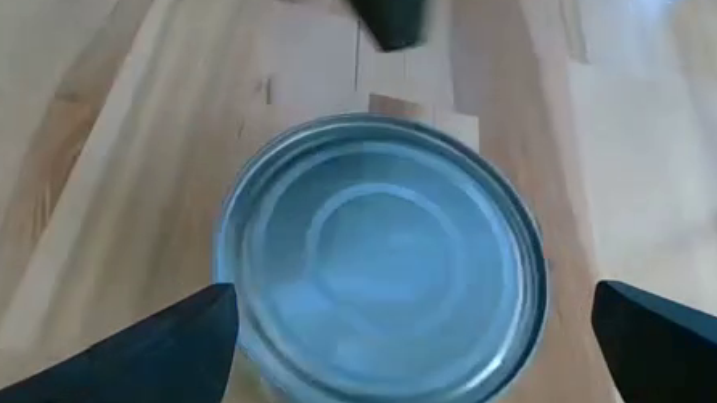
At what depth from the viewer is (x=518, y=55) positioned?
23.1cm

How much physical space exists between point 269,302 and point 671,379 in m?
0.083

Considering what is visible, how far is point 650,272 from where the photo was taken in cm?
18.5

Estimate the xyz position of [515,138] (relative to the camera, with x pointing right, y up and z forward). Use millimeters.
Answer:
(62, 25, 204)

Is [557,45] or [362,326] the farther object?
[557,45]

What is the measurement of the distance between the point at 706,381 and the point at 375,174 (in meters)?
0.088

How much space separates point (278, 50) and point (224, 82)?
27 mm

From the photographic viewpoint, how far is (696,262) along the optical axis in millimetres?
192

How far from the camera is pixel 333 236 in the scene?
0.439 ft

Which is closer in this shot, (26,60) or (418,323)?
(418,323)

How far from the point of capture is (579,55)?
240mm

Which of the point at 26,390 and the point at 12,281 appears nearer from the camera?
the point at 26,390

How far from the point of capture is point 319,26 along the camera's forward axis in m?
0.213

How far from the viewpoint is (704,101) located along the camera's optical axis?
24.2cm

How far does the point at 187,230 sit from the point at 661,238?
17.0 cm

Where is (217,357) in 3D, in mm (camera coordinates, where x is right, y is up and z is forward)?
(-26, -29, 96)

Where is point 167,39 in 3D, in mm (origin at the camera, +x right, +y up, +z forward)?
(-70, 59, 194)

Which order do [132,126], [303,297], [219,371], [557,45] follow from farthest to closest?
[557,45]
[132,126]
[303,297]
[219,371]

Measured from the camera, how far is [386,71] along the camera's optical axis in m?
0.208

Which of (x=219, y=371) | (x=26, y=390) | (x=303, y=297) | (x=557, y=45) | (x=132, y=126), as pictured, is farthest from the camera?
(x=557, y=45)

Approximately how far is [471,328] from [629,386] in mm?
45

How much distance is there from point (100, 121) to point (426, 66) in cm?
12.3

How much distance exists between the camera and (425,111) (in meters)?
0.201
